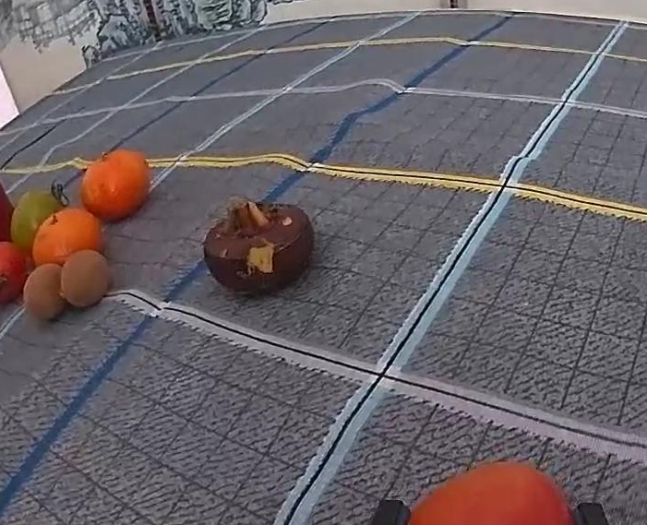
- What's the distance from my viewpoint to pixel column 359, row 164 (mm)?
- roughly 281 mm
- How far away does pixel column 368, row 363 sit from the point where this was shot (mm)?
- roughly 171 mm
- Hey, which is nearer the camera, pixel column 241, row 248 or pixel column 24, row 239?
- pixel column 241, row 248
